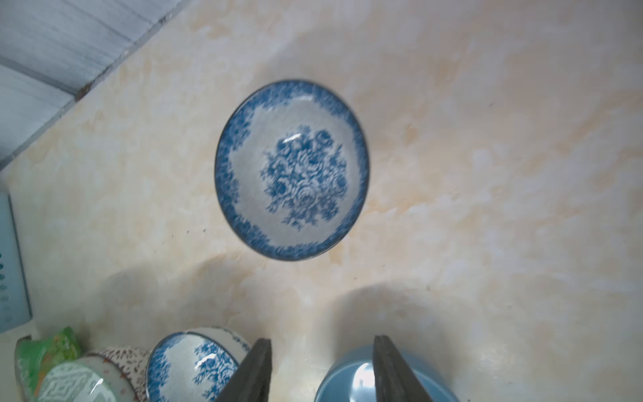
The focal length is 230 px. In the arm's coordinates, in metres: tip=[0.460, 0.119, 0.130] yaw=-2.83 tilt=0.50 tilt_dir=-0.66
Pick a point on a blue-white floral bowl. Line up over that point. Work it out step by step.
Blue-white floral bowl: at (291, 165)
Going straight down, the gripper lands at: (358, 261)
Gap right in the image: about -0.064 m
Gap up in the image: about 0.083 m
Image right, in the arm's axes = (cos(yaw), sin(yaw)) = (cos(-2.83), sin(-2.83)) = (-0.952, -0.307)
Image up, in the arm's axes = (-sin(yaw), cos(yaw)) = (0.307, -0.952)
Move = gap right * image right + gap up * image up = -0.064 * (-0.952, -0.307) + 0.083 * (0.307, -0.952) = (0.086, -0.059) m
Goal = tip + move = (0.460, 0.119) + (0.086, -0.059) = (0.546, 0.060) m
Distance to move = sqrt(0.086^2 + (-0.059)^2) = 0.104 m
Lined up before the move (within 0.02 m)? 0.104 >= 0.02, so no
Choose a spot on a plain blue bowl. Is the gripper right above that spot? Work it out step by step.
Plain blue bowl: at (347, 384)
Going straight down, the gripper lands at: (358, 261)
Gap right in the image: about -0.007 m
Gap up in the image: about -0.099 m
Image right, in the arm's axes = (cos(yaw), sin(yaw)) = (cos(-2.83), sin(-2.83)) = (-0.952, -0.307)
Image up, in the arm's axes = (-sin(yaw), cos(yaw)) = (0.307, -0.952)
Move = gap right * image right + gap up * image up = -0.007 * (-0.952, -0.307) + (-0.099) * (0.307, -0.952) = (-0.024, 0.096) m
Goal = tip + move = (0.460, 0.119) + (-0.024, 0.096) = (0.436, 0.215) m
Distance to move = sqrt((-0.024)^2 + 0.096^2) = 0.099 m
Lined up (within 0.02 m)? 0.099 >= 0.02, so no
